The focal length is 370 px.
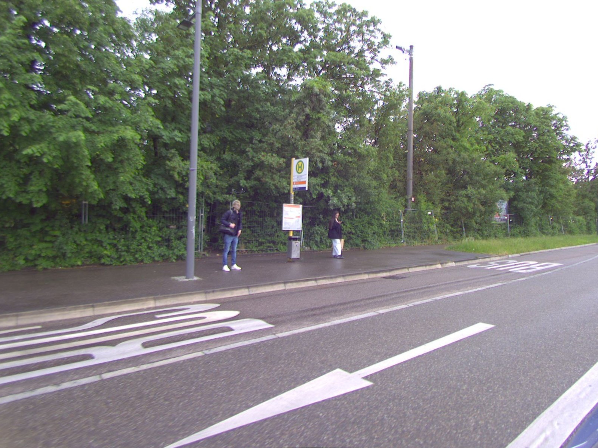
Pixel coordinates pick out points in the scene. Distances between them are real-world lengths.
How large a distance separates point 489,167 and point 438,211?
20.1 ft

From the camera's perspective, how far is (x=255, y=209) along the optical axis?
1510cm

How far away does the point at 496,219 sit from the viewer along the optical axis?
87.7 ft

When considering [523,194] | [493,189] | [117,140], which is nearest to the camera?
[117,140]

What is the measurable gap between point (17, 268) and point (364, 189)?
13.4m

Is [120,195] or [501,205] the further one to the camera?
[501,205]

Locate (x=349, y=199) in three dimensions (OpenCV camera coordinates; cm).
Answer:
(244, -115, 1772)

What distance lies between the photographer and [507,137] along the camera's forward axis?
99.6 feet

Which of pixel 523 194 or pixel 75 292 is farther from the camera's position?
pixel 523 194

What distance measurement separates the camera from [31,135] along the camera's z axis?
937cm

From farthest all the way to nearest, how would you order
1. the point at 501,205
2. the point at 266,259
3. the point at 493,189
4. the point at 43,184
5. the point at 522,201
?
the point at 522,201 → the point at 501,205 → the point at 493,189 → the point at 266,259 → the point at 43,184

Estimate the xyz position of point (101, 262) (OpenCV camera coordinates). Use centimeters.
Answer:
(-563, 106, 1088)

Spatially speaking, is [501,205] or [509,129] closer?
[501,205]

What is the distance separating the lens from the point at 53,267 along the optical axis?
1023cm

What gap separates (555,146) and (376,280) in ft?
107

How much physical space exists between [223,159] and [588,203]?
152 ft

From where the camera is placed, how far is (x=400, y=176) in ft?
76.8

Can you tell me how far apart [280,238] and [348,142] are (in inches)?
208

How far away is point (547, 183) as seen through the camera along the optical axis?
109ft

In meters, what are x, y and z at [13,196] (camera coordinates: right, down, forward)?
(-6.77, -0.64, 9.10)

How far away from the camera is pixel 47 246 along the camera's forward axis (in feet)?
33.2

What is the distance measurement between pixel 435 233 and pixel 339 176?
343 inches

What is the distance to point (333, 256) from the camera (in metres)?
13.9
